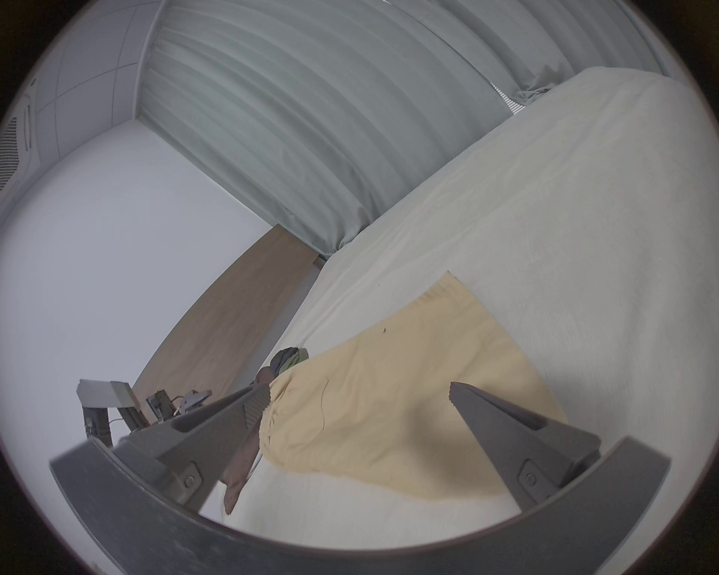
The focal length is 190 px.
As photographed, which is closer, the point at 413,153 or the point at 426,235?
the point at 426,235

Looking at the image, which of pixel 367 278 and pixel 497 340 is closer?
pixel 497 340

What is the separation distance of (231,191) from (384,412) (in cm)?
163.3

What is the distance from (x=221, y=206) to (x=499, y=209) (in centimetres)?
158.6

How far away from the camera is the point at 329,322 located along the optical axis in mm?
568

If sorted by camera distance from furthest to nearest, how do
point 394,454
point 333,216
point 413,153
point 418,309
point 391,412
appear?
point 333,216, point 413,153, point 418,309, point 391,412, point 394,454

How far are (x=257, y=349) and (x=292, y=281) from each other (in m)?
0.476

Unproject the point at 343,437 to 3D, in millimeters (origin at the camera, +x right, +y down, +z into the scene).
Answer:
(-19, 187, 206)

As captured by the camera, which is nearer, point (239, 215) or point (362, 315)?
point (362, 315)

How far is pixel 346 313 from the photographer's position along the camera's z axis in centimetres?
51.2

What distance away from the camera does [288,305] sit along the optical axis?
1160mm

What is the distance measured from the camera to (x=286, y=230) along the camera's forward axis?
53.65 inches

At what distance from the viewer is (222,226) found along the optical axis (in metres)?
1.116

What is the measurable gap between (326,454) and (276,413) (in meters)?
0.208

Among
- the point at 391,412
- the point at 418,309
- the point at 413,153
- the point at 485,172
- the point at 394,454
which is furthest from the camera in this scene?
the point at 413,153

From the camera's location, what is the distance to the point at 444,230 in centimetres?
38.8

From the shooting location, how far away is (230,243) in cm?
111.5

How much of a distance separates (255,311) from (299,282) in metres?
0.353

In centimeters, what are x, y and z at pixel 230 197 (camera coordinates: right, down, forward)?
(-97.1, -69.2, 123.1)

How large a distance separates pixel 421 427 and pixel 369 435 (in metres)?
0.065

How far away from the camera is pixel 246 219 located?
125.6cm

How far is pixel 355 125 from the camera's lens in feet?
2.585

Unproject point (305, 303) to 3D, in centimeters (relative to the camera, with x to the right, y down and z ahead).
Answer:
(-28.1, 8.2, 101.8)
